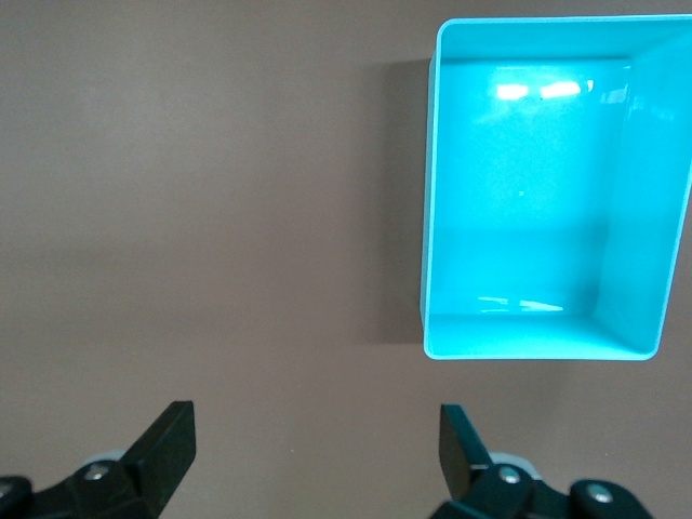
real distance pixel (x=599, y=264) to pixel (x=292, y=263) - 375 millimeters
proximity winner pixel (x=467, y=456) vs pixel (x=408, y=492) - pixel (x=467, y=456)
pixel (x=510, y=408) camera range - 562 millimeters
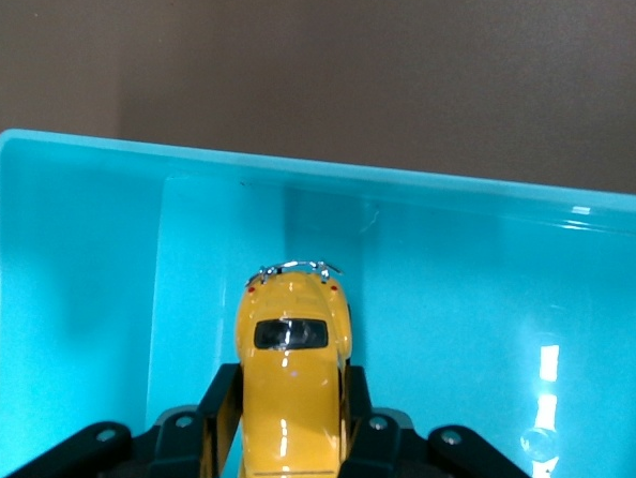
real distance pixel (x=359, y=213) to pixel (x=19, y=182) - 178 millimeters
proximity winner pixel (x=594, y=53) vs pixel (x=447, y=422) - pixel (x=594, y=53)
pixel (x=440, y=34) camera range - 212 millimeters
